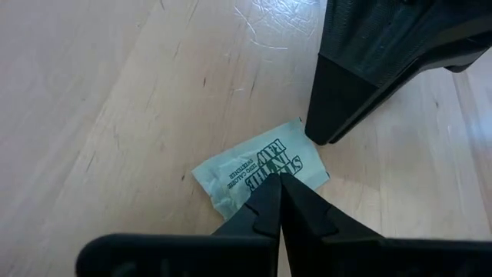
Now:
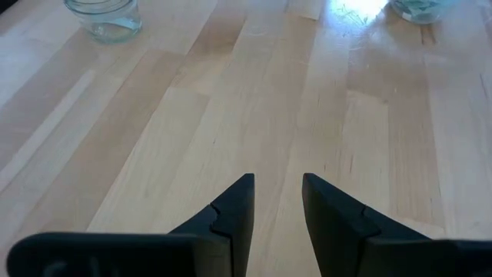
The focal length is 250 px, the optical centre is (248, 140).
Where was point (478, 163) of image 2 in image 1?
[423, 94]
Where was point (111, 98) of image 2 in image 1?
out of view
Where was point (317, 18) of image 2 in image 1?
out of view
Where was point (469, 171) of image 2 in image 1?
[415, 103]
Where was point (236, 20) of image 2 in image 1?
out of view
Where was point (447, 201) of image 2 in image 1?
[391, 141]
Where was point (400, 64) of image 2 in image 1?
out of view
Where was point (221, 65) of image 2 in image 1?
out of view
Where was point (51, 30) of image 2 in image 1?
out of view
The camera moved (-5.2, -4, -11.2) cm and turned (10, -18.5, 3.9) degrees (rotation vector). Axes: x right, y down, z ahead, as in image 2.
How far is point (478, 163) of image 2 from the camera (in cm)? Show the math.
Match in image 1: (423, 94)
Lens distortion: small
Corrected for the turn = (423, 94) rotated by (-10, 18.5, -3.9) degrees = (573, 111)
Disparity in x = 573 - 478 = 95 px
Pixels from centre = 573 - 248 = 325 px
Depth = (focal length * move right - pixels from centre * move ahead) / disparity = (250 * (-5.2) - 325 * (-11.2)) / 95 = (-1300 - (-3640)) / 95 = 2340 / 95 = 24.6 cm
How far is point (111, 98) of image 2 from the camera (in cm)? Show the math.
Match in image 1: out of view, so can't triangulate
Depth: about 25.7 cm
